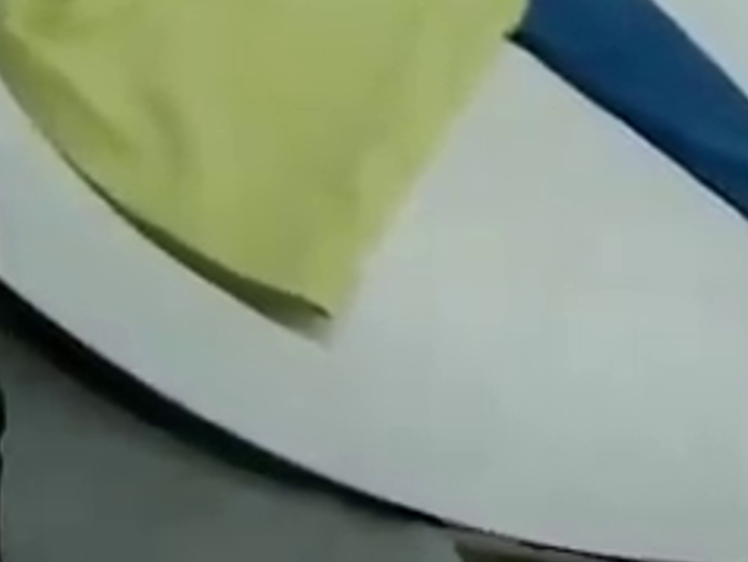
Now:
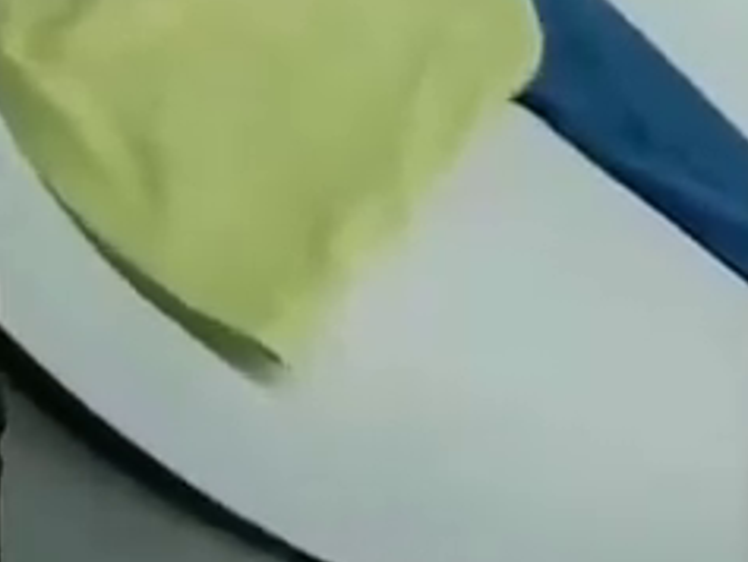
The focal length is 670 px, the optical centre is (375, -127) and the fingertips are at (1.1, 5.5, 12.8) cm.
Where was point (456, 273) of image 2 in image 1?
[470, 212]
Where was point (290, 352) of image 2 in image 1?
[330, 304]
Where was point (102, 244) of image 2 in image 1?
[128, 212]
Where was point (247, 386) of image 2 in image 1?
[289, 338]
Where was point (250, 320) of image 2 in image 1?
[285, 276]
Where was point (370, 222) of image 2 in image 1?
[387, 171]
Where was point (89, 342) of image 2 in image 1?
[121, 303]
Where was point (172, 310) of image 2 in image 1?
[204, 270]
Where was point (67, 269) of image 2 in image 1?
[90, 234]
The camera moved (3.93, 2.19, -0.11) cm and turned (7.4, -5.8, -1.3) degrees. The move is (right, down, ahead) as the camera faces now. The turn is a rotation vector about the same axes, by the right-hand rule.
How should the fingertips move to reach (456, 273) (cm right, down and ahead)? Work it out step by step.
Match in image 1: (470, 212)
Lens distortion: noticeable, but triangulation still works here
Without the rotation = (470, 212) rotated by (-7.4, 5.8, 1.3) degrees = (542, 341)
Parallax in x = 542 - 456 = 86 px
Pixels from centre = 542 - 375 = 167 px
Depth = (focal length × move right - pixels from centre × move ahead) / parallax = (670 × 3.93 - 167 × (-0.11)) / 86 = (2633.1 - (-18.37)) / 86 = 2651.47 / 86 = 30.8 cm
Right of the camera ≈ 4.3 cm
Down from the camera ≈ 21.2 cm
Offset = (right, down, depth) - fingertips = (4.3, 21.2, 30.8) - (1.1, 5.5, 12.8) = (3.2, 15.7, 18.0) cm
Between the fingers? no
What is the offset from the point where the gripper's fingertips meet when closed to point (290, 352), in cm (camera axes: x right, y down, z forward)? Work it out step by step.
Match in image 1: (330, 304)
Lens distortion: too large to triangulate
Depth by eye ≈ 24.8 cm
Right of the camera ≈ -3.9 cm
Down from the camera ≈ 22.0 cm
Offset = (right, down, depth) - fingertips = (-3.9, 22.0, 24.8) - (1.1, 5.5, 12.8) = (-5.0, 16.5, 12.0) cm
Between the fingers? no
